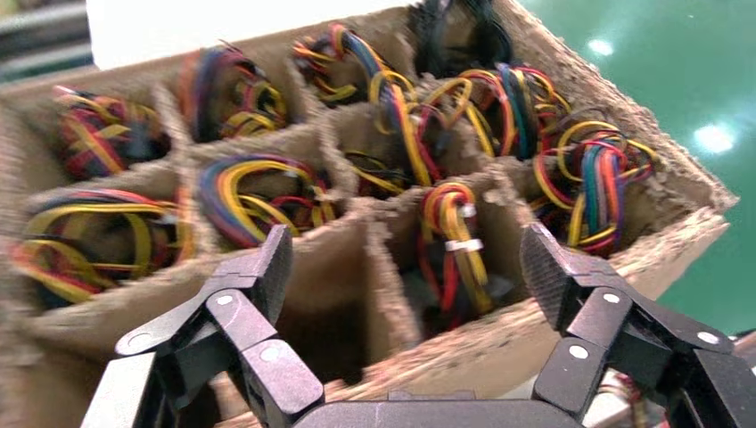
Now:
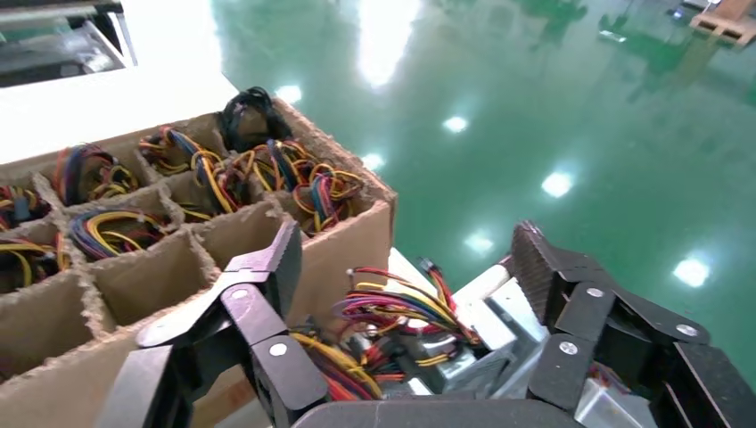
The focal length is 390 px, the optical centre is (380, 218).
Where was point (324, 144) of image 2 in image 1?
[583, 80]
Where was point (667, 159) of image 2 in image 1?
out of view
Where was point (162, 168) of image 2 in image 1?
[320, 90]
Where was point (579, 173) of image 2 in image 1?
out of view
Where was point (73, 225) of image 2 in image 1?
[202, 178]
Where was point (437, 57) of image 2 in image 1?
out of view
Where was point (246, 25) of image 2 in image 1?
out of view
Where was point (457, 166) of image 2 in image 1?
hidden
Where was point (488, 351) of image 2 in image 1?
out of view
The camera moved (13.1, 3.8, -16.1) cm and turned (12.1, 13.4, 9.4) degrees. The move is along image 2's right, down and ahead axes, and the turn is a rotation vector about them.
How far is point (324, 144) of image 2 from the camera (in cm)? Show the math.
Same point in image 1: (583, 80)
Lens distortion: small
Without the rotation = (583, 80) rotated by (-12.1, -13.4, -9.4) degrees = (456, 155)
Disparity in x = 456 - 324 = 132 px
Pixels from centre = 456 - 380 = 76 px
Depth = (focal length * move right - pixels from centre * move ahead) / disparity = (390 * 13.1 - 76 * (-16.1)) / 132 = (5109 - (-1223.6)) / 132 = 6332.6 / 132 = 48.0 cm
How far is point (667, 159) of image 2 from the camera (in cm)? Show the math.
Same point in image 1: out of view, so can't triangulate
Depth by eye: about 231.0 cm
